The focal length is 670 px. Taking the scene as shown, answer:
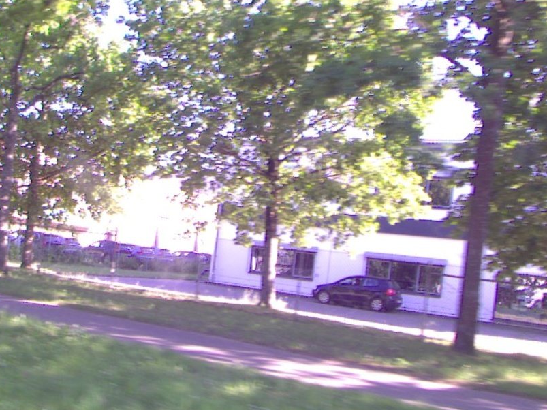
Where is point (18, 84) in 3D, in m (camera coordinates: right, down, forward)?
(-6.57, -2.96, 17.35)

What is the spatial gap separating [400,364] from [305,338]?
2439 mm

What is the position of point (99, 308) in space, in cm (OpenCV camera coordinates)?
(-337, 192, 1269)

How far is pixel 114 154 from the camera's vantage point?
902 inches

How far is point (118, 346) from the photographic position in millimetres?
8306

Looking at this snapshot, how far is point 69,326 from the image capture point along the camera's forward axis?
9989 mm

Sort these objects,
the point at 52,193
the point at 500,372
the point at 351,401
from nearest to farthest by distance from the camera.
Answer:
the point at 351,401
the point at 500,372
the point at 52,193

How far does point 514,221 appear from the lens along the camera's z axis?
1346cm

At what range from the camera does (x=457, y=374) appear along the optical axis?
31.1 ft

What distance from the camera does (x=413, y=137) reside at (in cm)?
694

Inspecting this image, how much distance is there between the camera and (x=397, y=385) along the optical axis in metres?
8.55

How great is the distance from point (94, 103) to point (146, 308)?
9.23m

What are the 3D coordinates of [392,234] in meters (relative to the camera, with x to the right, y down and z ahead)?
(5.60, 1.38, 32.11)

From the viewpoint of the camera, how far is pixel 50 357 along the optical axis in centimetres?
728

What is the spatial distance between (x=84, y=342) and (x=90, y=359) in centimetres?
101

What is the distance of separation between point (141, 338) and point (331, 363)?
9.41ft

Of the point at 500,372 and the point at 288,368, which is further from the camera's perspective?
the point at 500,372

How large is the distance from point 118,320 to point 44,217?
36.2ft

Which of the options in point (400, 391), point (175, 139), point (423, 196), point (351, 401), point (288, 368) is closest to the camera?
point (351, 401)

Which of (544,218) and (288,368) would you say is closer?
(288,368)

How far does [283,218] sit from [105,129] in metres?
8.44

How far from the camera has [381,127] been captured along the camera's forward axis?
7.40 meters

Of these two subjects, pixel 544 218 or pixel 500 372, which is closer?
pixel 500 372
